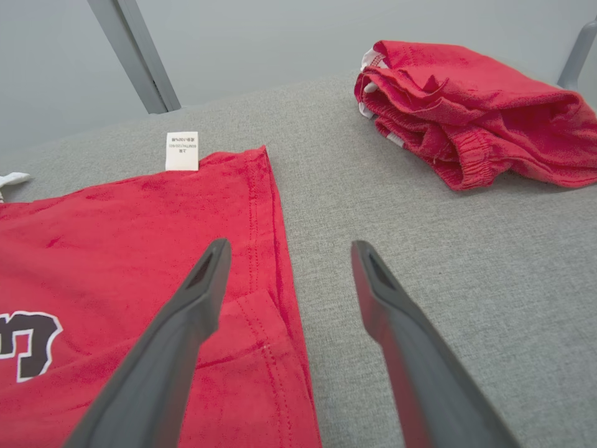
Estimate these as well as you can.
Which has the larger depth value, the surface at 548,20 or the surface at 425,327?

surface at 548,20

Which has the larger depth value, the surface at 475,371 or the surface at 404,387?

surface at 475,371

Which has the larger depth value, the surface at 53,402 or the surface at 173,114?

surface at 173,114

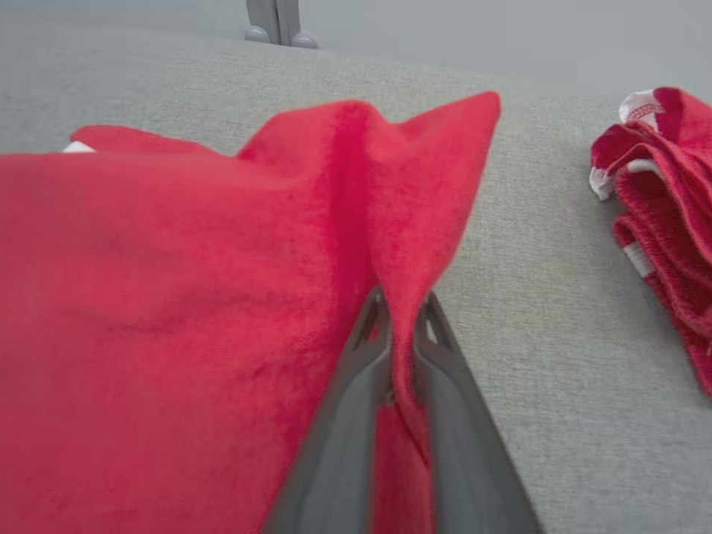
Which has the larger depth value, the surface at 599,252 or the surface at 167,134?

surface at 167,134

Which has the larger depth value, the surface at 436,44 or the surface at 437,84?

surface at 436,44

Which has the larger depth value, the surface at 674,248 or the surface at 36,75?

surface at 36,75

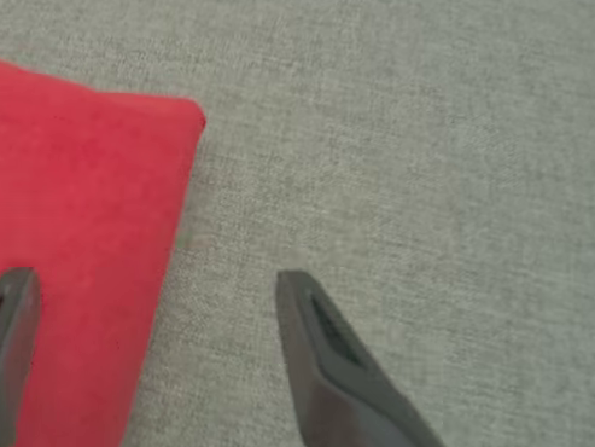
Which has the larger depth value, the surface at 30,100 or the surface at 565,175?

surface at 565,175

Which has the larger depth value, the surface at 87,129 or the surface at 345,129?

surface at 345,129

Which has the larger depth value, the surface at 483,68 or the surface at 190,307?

surface at 483,68

